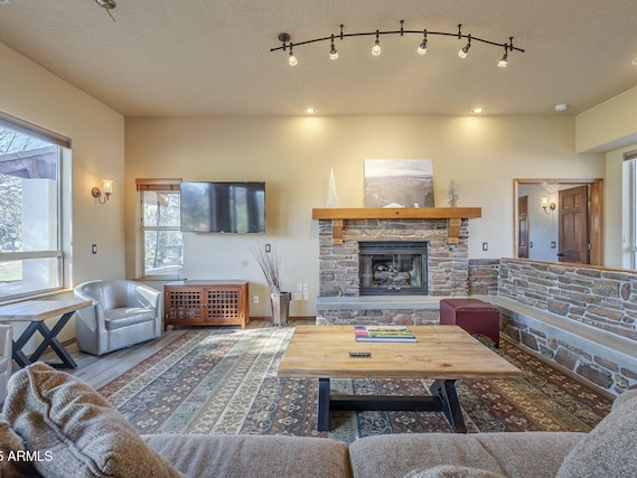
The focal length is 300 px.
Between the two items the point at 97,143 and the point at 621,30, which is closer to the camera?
the point at 621,30

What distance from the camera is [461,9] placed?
2.28 metres

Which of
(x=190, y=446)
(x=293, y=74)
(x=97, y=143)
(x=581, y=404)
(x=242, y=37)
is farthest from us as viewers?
(x=97, y=143)

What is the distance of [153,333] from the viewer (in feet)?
11.6

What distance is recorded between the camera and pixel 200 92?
144 inches

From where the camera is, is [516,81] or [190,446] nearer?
[190,446]

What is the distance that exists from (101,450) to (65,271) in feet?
12.8

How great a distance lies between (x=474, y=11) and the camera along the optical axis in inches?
90.5

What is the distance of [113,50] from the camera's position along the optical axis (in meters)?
2.90

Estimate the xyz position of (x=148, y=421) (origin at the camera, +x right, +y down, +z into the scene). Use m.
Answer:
(-1.14, 1.23, 2.04)

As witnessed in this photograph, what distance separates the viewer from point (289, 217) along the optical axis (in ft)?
14.4

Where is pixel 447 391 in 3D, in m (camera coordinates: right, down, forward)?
(0.84, 0.99, 1.90)

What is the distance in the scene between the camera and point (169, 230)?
4.52m

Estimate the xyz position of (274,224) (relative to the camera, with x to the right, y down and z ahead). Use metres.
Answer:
(-0.63, -0.21, 4.41)

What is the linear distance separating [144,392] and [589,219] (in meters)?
5.97

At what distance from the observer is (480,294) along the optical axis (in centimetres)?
417

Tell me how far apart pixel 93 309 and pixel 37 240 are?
3.46 feet

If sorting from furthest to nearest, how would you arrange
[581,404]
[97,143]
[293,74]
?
1. [97,143]
2. [293,74]
3. [581,404]

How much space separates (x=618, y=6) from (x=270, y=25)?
2.73 metres

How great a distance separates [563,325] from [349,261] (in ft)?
8.08

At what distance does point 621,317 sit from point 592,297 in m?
0.28

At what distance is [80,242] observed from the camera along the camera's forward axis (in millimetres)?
3710
